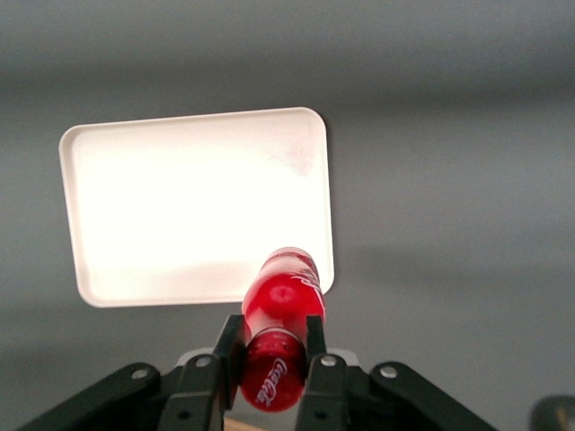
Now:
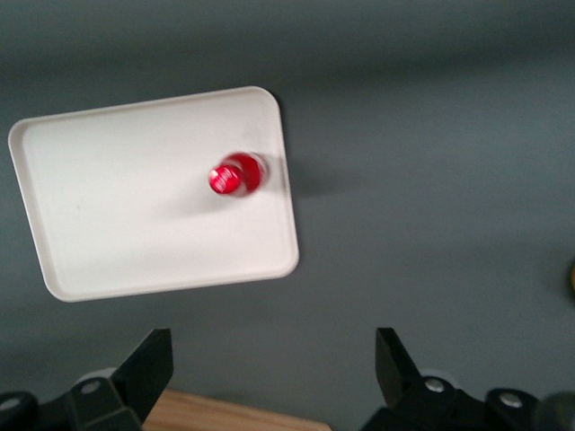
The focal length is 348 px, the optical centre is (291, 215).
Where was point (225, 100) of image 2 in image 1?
[273, 118]
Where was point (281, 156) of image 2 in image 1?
[324, 177]
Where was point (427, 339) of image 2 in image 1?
[459, 374]
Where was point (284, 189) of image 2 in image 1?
[324, 210]
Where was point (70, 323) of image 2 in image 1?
[98, 330]
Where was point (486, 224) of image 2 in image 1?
[527, 259]
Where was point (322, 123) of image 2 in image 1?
[367, 147]
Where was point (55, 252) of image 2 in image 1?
[91, 257]
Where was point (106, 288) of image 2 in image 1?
[138, 297]
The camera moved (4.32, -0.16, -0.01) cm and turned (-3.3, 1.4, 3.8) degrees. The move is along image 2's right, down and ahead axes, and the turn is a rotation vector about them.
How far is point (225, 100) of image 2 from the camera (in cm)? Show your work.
Same point in image 1: (273, 118)
Lens distortion: small
Without the rotation = (273, 118) rotated by (3.3, -1.4, -3.8) degrees = (257, 98)
Shift in x = 257 - 225 = 32 px
Pixels from centre = 257 - 291 = -34 px
Depth = (focal length · move right - pixels from centre · move ahead) / shift = (348 · 4.32 - (-34) · (-0.01)) / 32 = (1503.36 - 0.34) / 32 = 1503.02 / 32 = 47.0 cm
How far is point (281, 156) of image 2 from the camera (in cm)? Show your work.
Same point in image 1: (324, 177)
Lens distortion: small
Without the rotation = (324, 177) rotated by (3.3, -1.4, -3.8) degrees = (312, 155)
Shift in x = 312 - 281 = 31 px
Pixels from centre = 312 - 291 = 21 px
Depth = (focal length · move right - pixels from centre · move ahead) / shift = (348 · 4.32 - 21 · (-0.01)) / 31 = (1503.36 - (-0.21)) / 31 = 1503.57 / 31 = 48.5 cm
